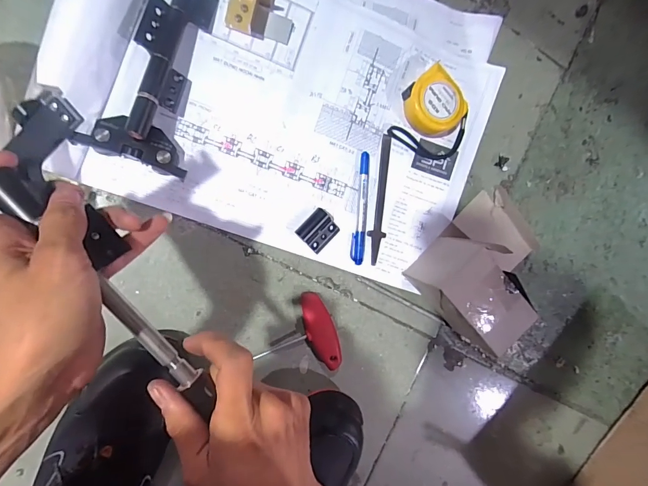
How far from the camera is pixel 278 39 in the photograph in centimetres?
40.5

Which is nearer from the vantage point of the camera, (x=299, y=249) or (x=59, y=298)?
(x=59, y=298)

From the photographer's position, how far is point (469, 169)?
0.459 metres

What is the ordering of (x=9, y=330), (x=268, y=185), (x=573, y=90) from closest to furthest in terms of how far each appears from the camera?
1. (x=9, y=330)
2. (x=268, y=185)
3. (x=573, y=90)

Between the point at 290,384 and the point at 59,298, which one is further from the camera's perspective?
the point at 290,384

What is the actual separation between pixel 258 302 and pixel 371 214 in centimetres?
16.9

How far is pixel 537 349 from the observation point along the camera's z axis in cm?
51.4

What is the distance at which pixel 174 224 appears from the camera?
1.332 ft

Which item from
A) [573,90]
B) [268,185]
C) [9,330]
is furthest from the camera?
[573,90]

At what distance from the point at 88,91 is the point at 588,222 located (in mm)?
616

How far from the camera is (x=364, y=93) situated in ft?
1.415

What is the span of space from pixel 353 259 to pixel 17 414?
32.9 centimetres

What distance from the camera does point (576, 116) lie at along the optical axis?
487mm

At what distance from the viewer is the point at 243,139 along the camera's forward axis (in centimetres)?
40.9

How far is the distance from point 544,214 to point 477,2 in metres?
0.275

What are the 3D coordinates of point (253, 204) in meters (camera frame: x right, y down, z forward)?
(-0.079, -0.043, 0.420)

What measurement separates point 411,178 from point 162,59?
0.972 feet

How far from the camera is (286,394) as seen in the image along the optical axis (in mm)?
252

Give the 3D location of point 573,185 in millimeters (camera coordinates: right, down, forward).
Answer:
(333, -77, 503)

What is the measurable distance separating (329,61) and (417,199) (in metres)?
0.187

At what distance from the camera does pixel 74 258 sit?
197 mm

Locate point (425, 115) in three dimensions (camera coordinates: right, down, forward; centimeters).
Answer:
(11.3, -14.2, 41.9)

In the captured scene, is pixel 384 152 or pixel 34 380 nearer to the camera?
pixel 34 380
